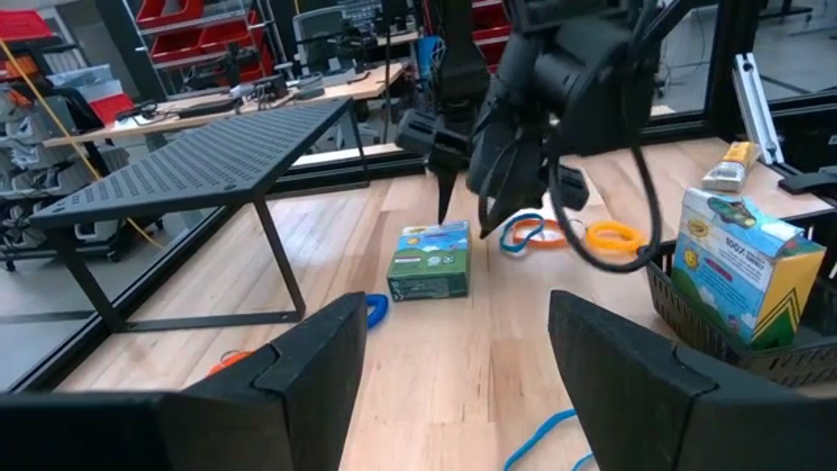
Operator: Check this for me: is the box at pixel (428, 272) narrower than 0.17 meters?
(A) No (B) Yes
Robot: (B) Yes
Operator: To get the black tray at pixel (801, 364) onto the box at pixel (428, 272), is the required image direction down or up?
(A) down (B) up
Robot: (B) up
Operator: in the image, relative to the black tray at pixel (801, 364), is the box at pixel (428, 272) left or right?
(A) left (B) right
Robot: (A) left
